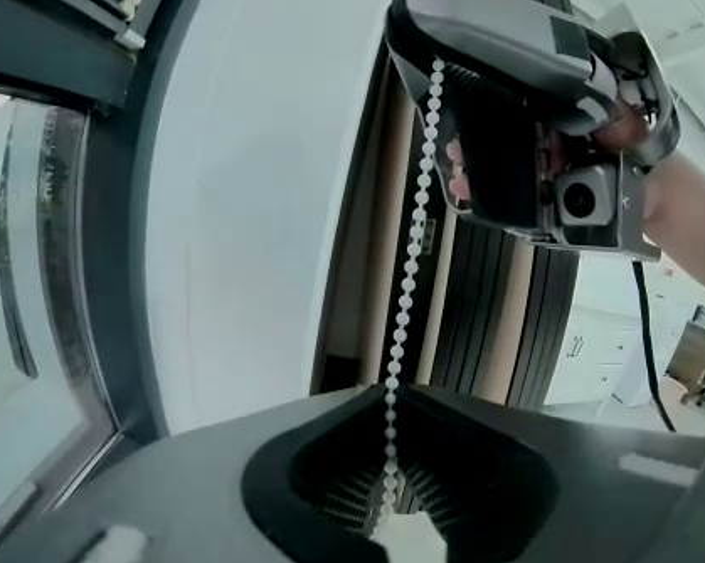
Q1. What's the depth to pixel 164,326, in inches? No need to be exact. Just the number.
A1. 13

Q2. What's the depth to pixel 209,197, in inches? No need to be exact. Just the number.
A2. 11

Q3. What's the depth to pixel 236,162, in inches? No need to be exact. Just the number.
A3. 11

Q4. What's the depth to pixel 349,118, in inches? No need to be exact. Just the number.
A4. 10

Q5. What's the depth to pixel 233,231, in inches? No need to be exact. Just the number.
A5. 12

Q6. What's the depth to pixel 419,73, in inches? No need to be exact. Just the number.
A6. 3

